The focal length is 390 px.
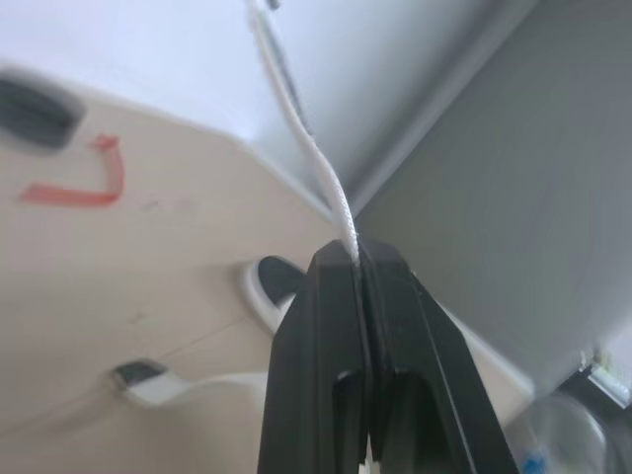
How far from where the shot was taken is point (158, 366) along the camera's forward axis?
0.27 m

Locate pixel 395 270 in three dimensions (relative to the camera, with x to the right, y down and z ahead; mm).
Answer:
(14, 6, 73)

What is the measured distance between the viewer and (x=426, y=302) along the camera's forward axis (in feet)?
0.22

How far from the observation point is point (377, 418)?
64 millimetres

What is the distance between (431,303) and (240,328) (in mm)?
330

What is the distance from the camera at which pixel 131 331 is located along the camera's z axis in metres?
0.29

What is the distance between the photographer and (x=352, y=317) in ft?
0.21

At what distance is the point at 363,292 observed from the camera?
72 mm

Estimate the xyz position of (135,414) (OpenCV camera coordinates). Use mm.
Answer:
(-110, 107, 231)

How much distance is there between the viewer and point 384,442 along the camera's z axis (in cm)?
6.4

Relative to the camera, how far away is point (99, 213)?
0.39 metres

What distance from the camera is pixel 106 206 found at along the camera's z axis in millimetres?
403

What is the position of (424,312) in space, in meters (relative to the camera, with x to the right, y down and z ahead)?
(0.018, 0.013, 0.066)
